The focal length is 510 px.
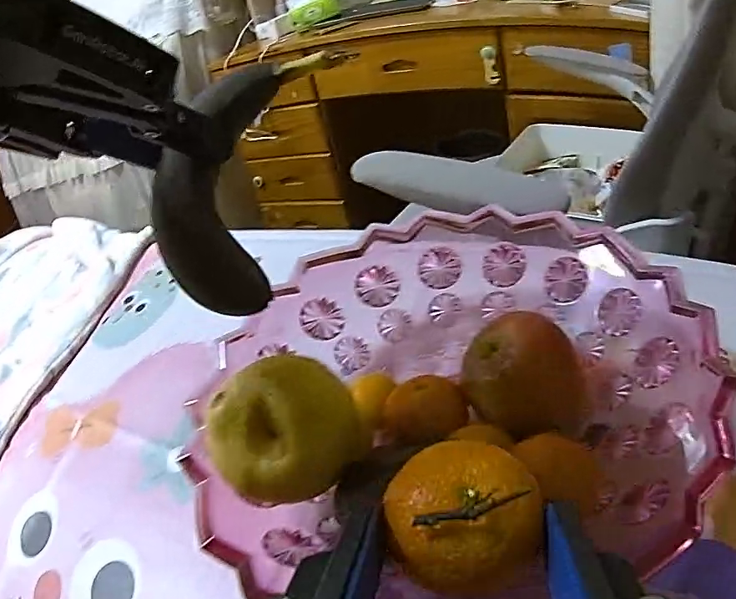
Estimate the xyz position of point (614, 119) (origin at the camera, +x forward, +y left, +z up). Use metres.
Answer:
(0.951, -0.500, 0.401)

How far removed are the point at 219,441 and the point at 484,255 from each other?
20.3 cm

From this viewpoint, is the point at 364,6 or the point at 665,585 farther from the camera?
the point at 364,6

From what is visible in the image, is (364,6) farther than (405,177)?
Yes

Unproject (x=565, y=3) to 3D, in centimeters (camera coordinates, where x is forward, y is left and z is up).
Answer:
(100.5, -42.1, 72.4)

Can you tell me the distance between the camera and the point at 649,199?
0.47m

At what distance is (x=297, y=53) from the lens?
1.19 m

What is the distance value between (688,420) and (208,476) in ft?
0.73

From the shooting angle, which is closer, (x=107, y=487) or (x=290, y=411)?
(x=290, y=411)

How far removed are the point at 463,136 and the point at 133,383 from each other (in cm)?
146.3

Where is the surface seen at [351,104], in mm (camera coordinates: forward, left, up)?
(1360, 62, 546)

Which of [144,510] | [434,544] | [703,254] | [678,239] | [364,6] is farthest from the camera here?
[364,6]

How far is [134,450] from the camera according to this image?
34.3 cm

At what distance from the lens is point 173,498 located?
301mm

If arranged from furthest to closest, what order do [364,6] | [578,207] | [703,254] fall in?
[364,6] > [578,207] > [703,254]

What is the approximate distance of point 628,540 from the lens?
0.515ft

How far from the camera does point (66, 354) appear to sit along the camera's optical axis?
0.70 metres

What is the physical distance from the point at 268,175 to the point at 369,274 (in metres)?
1.26

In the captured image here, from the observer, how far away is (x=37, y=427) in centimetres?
40.4

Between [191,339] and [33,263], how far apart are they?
915mm

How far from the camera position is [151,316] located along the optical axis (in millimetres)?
474

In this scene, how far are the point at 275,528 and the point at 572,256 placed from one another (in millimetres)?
228

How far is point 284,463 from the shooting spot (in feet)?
0.66
